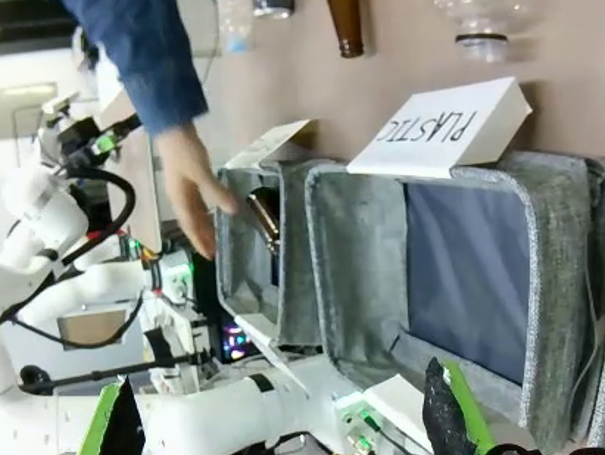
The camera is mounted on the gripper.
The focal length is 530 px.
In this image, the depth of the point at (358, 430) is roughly 86.2 cm.
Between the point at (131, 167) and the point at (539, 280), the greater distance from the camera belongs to the point at (131, 167).
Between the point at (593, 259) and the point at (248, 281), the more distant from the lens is the point at (248, 281).
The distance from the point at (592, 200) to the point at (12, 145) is 589.6 cm.
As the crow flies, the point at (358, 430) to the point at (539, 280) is 65.4 cm.
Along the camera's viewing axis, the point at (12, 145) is 514.6 cm out.
